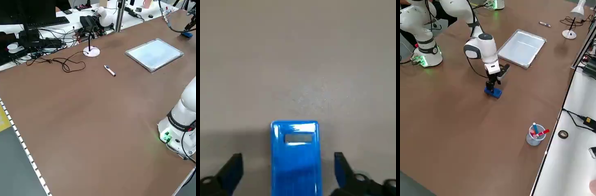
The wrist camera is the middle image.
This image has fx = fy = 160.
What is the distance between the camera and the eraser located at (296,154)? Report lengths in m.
0.161 m
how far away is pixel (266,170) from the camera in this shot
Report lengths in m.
0.188 m
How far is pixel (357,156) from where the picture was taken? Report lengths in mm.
194 mm
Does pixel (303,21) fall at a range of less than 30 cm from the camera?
yes
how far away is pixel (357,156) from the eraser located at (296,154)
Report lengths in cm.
8.3 cm
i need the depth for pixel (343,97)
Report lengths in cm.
20.3 cm
